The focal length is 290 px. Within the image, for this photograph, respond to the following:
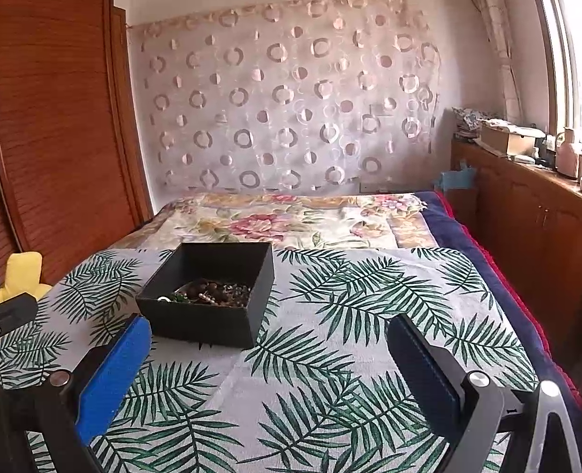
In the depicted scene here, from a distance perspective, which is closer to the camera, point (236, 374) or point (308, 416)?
point (308, 416)

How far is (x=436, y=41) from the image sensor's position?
1.596 meters

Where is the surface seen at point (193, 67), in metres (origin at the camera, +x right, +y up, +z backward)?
(-0.715, 1.288, -1.853)

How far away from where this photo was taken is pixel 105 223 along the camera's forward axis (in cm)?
112.7

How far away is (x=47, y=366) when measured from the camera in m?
0.232

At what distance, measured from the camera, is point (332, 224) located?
1233 mm

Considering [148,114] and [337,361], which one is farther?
[148,114]

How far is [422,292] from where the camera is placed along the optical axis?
33.7cm

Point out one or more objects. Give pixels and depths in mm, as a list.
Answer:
- jewelry (212,293): 330 mm

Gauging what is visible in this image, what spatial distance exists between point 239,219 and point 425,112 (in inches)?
61.56

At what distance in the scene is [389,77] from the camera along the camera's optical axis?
5.811ft

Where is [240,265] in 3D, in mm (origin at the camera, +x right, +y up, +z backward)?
(-65, -38, -372)

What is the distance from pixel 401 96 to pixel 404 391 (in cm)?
208.4

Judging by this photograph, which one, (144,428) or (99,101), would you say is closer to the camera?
(144,428)

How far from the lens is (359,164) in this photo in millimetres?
2094

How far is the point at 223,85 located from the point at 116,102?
38.73 inches

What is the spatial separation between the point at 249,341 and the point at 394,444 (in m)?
0.169

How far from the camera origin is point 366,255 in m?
0.428
